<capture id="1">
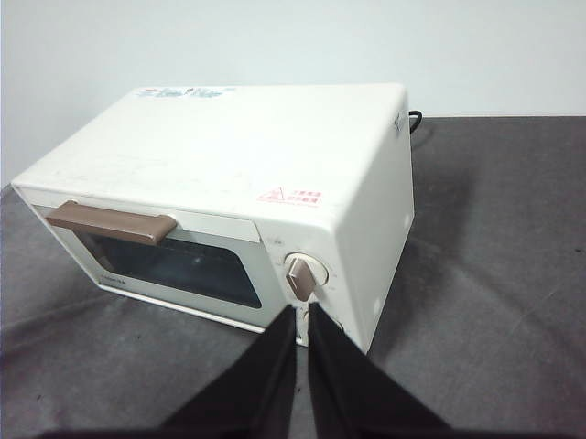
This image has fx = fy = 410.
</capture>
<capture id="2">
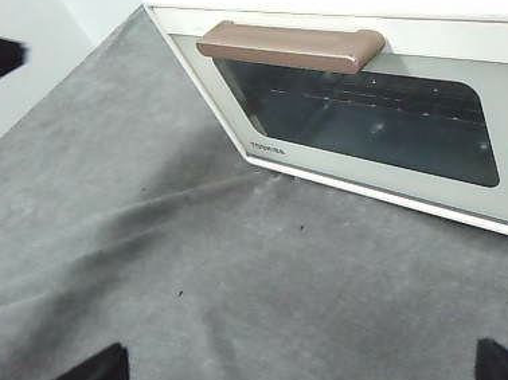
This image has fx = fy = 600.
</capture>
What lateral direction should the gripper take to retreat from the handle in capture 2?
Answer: left
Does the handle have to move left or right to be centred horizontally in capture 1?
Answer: right
